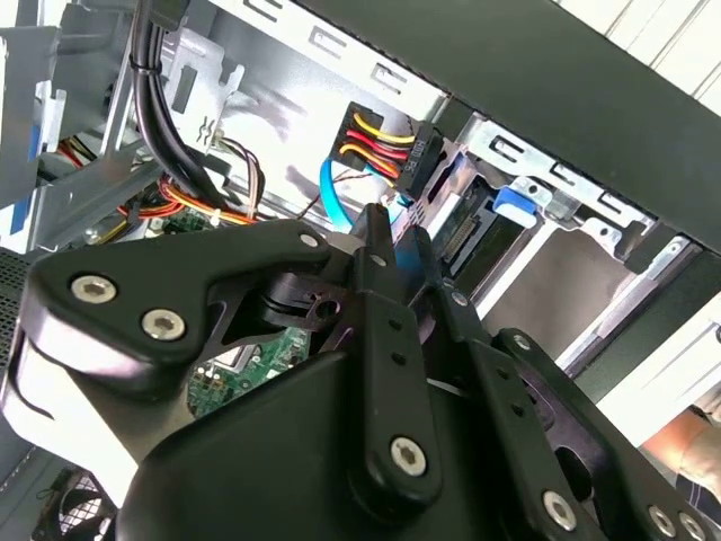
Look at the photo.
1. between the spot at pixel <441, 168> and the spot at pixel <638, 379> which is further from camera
the spot at pixel <638, 379>
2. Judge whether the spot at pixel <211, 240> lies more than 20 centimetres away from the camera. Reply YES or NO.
NO
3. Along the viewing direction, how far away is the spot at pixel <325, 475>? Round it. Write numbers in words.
six centimetres
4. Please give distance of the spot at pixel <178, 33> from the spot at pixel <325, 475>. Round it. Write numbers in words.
twenty-five centimetres
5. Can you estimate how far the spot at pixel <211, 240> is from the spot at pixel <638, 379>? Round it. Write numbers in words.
forty-five centimetres
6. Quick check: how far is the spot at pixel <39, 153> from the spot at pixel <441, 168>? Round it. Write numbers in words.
seventeen centimetres
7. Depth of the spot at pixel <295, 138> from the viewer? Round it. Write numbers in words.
thirty-two centimetres
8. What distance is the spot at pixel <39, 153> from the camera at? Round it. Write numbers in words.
sixteen centimetres
